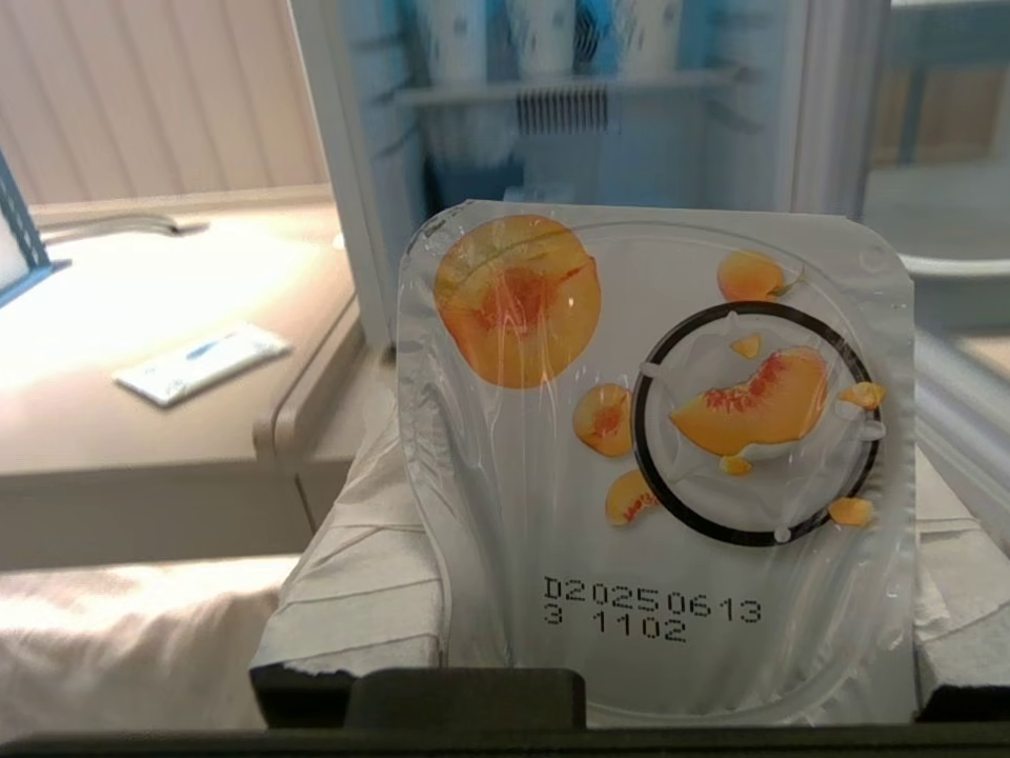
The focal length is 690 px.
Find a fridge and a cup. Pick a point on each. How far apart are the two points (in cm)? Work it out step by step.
Fridge: at (751, 127), depth ≈ 56.4 cm
Cup: at (541, 56), depth ≈ 63.4 cm
Gap in the image plane ≈ 20.0 cm
Depth gap = 63.4 - 56.4 = 7.0 cm
Total distance = √(gap in the image plane² + depth gap²) = √(20.0² + 7.0²) = 21.2 cm
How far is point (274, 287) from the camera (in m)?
0.777
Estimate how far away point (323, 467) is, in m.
0.487
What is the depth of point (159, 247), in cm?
95.2
